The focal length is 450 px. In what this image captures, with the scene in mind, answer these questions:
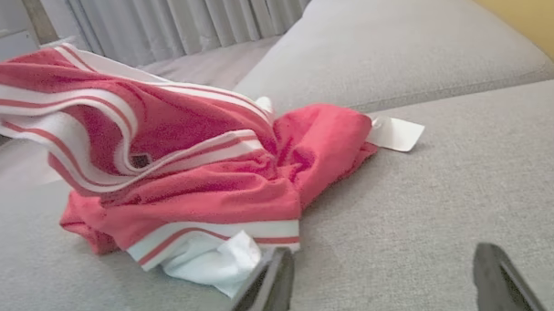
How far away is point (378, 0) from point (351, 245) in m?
1.208

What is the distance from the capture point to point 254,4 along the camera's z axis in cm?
379.6

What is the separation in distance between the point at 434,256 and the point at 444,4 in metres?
0.977

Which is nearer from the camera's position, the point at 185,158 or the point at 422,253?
the point at 422,253

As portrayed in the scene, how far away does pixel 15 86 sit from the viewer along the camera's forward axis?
268 mm

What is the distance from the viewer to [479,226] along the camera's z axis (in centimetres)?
22.8

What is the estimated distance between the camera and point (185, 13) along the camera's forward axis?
12.853 feet

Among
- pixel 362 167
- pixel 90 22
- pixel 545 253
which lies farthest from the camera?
pixel 90 22

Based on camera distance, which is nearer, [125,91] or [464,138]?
[125,91]

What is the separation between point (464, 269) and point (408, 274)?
0.092 ft

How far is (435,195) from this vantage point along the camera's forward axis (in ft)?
0.872

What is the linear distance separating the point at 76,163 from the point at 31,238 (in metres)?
0.172

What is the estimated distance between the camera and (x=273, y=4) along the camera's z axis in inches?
148.33

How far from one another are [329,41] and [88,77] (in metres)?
0.687

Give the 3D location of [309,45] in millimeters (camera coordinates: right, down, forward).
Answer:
(68, -216, 937)

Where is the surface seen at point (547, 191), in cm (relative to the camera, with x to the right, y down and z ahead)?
(15.6, 1.9, 23.7)

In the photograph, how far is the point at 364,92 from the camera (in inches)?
25.42

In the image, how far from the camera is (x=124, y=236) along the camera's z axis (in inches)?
10.49

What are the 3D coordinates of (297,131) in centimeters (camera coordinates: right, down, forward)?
(1.6, -1.7, 33.7)

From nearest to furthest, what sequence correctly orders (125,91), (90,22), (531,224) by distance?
(531,224) → (125,91) → (90,22)

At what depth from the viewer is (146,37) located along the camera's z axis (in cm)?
404.5

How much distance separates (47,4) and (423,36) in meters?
3.636

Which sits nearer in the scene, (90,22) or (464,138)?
(464,138)
